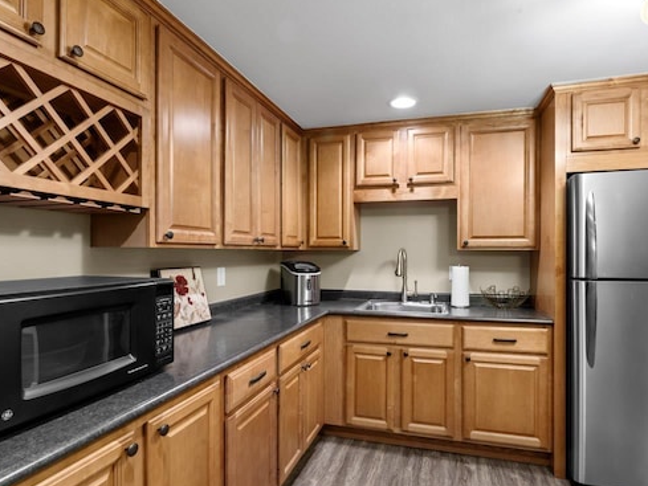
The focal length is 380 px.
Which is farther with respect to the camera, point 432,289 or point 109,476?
point 432,289

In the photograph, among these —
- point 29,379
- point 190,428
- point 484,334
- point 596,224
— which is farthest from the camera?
point 484,334

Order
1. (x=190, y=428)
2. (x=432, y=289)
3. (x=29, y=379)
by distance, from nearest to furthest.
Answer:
(x=29, y=379), (x=190, y=428), (x=432, y=289)

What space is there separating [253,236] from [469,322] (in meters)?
1.43

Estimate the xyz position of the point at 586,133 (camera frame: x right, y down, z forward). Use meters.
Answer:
(1.49, -0.62, 2.12)

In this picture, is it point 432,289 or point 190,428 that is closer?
point 190,428

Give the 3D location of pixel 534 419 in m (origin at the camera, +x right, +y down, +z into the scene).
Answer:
(1.27, 1.06, 2.22)

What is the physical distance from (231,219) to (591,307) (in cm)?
196

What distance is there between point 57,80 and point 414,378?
7.62 ft

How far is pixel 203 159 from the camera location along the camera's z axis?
1.86 meters

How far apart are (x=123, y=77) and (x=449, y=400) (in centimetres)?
240

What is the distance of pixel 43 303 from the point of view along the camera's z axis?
0.95 m

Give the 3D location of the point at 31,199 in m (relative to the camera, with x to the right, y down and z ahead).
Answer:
(-0.84, -0.12, 1.16)

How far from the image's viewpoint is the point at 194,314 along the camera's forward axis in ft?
6.93

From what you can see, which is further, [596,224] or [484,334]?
[484,334]

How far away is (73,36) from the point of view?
1.24 metres

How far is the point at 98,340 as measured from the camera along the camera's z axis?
3.67 feet

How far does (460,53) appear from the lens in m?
1.86

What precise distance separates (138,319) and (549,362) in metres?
2.19

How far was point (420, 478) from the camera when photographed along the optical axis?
2153 mm

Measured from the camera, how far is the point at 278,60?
1969 mm

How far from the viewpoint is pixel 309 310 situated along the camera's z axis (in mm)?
2641

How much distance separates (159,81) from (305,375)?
65.2 inches
